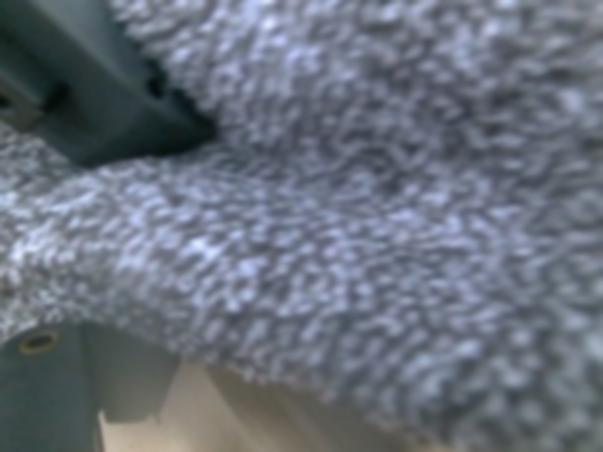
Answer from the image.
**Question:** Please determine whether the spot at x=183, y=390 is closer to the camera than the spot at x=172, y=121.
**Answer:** No.

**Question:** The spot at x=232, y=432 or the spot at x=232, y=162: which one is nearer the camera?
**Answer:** The spot at x=232, y=162.

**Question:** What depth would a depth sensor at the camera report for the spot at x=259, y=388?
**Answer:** 84 mm.

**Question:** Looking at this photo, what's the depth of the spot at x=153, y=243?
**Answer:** 55 mm.

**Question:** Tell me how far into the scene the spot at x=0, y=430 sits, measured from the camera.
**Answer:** 48 mm.

